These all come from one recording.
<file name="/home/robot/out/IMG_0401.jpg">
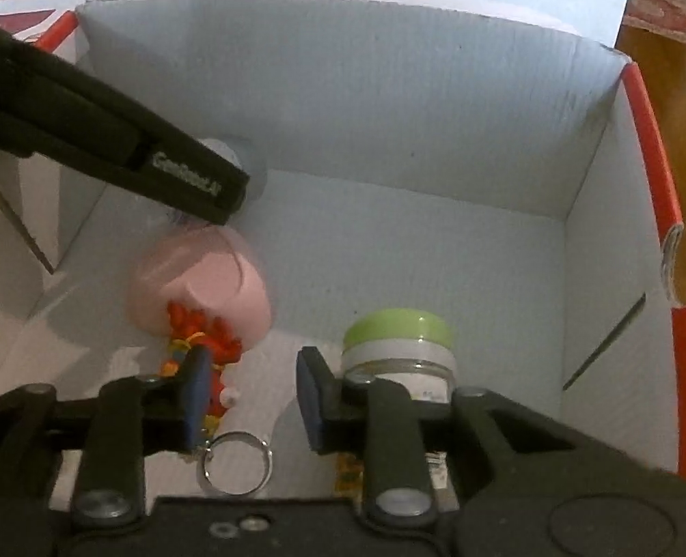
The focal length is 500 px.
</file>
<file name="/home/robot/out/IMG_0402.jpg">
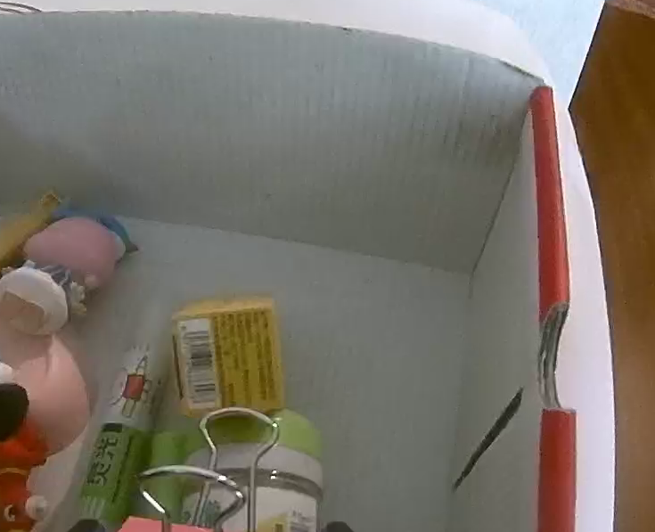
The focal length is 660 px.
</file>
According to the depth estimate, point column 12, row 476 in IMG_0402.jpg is 0.202 metres from the camera.
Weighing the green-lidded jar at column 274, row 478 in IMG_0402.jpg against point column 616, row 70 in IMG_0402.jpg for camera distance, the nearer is the green-lidded jar at column 274, row 478 in IMG_0402.jpg.
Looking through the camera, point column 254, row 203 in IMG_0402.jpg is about 0.279 metres away.
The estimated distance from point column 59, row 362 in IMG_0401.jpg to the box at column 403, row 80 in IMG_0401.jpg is 0.215 metres.
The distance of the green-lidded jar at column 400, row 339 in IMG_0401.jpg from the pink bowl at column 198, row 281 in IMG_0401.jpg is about 0.095 metres.
